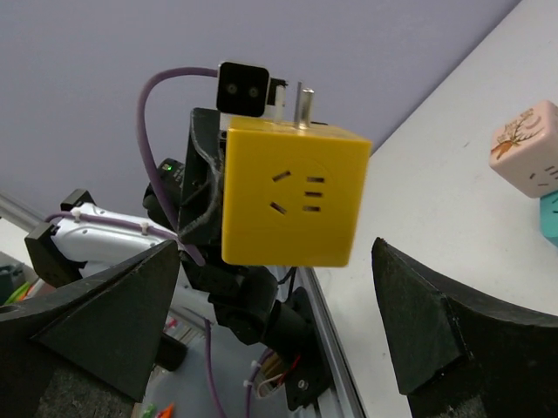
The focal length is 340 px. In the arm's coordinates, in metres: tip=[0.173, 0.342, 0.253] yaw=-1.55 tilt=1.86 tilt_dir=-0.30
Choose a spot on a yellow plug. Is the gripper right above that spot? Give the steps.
Yellow plug: pixel (295, 180)
Going straight down, the gripper lands at: (273, 249)
Gap right in the image ≈ 0.028 m
Gap up in the image ≈ 0.004 m
Image right, in the arm's axes = (cos(yaw), sin(yaw)) = (cos(-1.55), sin(-1.55)) = (0.021, -1.000)
Image up, in the arm's axes = (-sin(yaw), cos(yaw)) = (1.000, 0.021)
Move = gap right * image right + gap up * image up = 0.028 * (0.021, -1.000) + 0.004 * (1.000, 0.021) = (0.005, -0.028) m
Goal = tip + move = (0.173, 0.342) + (0.005, -0.028) = (0.178, 0.314) m
Distance to move = sqrt(0.005^2 + (-0.028)^2) = 0.028 m
Lined up (within 0.02 m)? 0.028 >= 0.02, so no
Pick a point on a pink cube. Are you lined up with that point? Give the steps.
Pink cube: pixel (524, 150)
Going straight down, the gripper lands at: (273, 249)
Gap right in the image ≈ 0.140 m
Gap up in the image ≈ 0.153 m
Image right, in the arm's axes = (cos(yaw), sin(yaw)) = (cos(-1.55), sin(-1.55)) = (0.021, -1.000)
Image up, in the arm's axes = (-sin(yaw), cos(yaw)) = (1.000, 0.021)
Move = gap right * image right + gap up * image up = 0.140 * (0.021, -1.000) + 0.153 * (1.000, 0.021) = (0.156, -0.137) m
Goal = tip + move = (0.173, 0.342) + (0.156, -0.137) = (0.329, 0.205) m
Distance to move = sqrt(0.156^2 + (-0.137)^2) = 0.208 m
Lined up (within 0.02 m)? 0.208 >= 0.02, so no
